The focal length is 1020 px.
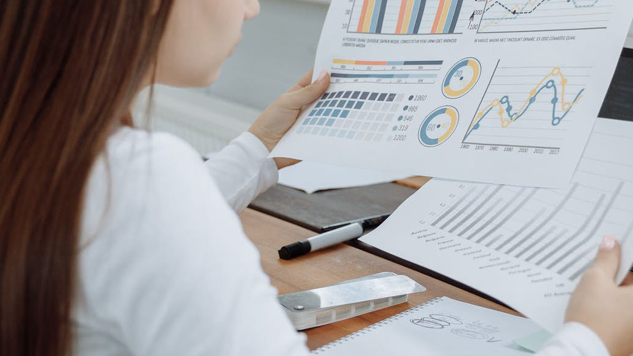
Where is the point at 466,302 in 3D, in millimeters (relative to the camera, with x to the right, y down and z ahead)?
(151, 125, 1036)

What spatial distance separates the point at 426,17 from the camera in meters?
0.96

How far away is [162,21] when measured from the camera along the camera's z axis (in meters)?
0.71

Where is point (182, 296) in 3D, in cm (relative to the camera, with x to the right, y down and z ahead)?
(-8, 7, 62)

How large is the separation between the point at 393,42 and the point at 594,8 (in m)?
0.22

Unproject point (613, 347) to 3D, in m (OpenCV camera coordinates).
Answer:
(0.21, 0.12, 0.71)

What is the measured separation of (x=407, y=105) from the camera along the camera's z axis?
3.03 ft

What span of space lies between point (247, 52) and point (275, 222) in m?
1.22

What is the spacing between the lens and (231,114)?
7.94 feet

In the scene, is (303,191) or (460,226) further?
(303,191)

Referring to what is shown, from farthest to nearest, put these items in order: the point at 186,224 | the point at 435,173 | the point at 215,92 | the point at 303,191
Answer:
the point at 215,92 → the point at 303,191 → the point at 435,173 → the point at 186,224

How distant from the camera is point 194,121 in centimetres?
245

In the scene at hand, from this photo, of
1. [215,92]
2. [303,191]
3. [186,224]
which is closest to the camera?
[186,224]

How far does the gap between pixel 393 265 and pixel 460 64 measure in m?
0.32

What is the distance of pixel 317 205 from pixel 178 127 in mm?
1211

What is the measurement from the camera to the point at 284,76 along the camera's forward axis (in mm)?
2361

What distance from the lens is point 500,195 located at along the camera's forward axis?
0.95m

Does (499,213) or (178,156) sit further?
(499,213)

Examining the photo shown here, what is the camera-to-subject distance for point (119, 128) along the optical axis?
709 mm

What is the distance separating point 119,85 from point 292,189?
0.78m

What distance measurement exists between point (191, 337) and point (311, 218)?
2.29 feet

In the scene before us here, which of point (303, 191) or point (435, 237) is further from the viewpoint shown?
point (303, 191)

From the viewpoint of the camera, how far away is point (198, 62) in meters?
0.78
